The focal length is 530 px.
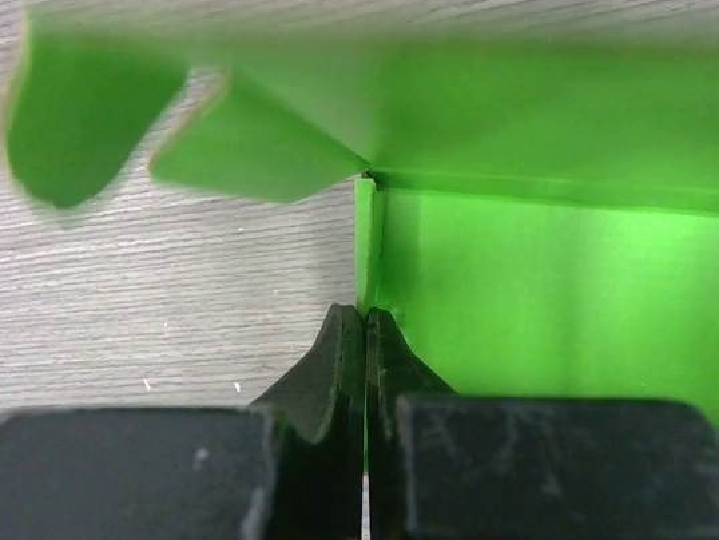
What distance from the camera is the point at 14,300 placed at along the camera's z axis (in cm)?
19.6

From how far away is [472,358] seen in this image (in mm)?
157

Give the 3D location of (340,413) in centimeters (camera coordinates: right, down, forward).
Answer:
(-0.3, 2.1, 7.8)

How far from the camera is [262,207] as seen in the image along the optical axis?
0.553ft

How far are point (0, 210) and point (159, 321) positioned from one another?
73mm

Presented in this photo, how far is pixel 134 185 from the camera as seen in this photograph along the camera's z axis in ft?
0.584

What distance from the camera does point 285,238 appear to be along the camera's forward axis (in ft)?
0.551

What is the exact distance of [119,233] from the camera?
18.2cm

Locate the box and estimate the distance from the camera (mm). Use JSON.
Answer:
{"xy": [575, 286], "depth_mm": 147}

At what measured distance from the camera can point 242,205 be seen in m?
0.170

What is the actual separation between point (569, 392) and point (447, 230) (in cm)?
5.9

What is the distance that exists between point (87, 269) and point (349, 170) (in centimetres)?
10.9

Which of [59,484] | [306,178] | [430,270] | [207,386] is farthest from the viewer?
[207,386]

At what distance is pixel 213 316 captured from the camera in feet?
0.582

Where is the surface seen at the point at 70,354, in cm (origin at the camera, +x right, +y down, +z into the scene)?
(-10.5, 3.1, 19.3)

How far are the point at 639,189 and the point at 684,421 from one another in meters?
0.117

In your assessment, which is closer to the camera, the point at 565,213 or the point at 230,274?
the point at 565,213

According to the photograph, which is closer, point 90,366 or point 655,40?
point 655,40
